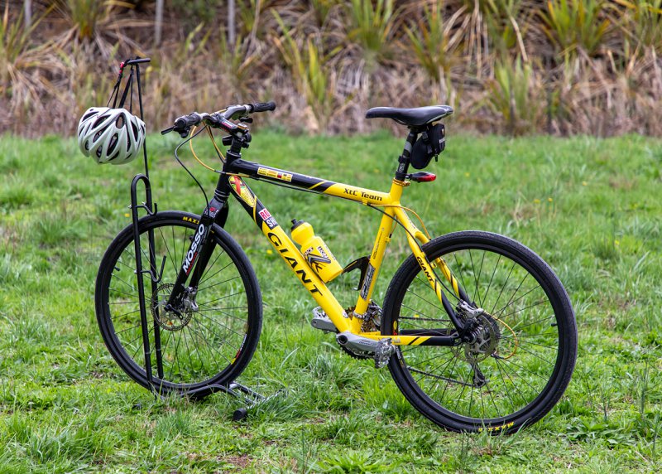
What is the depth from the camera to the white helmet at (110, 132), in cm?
680.9
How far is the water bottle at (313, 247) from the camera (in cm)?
705.9
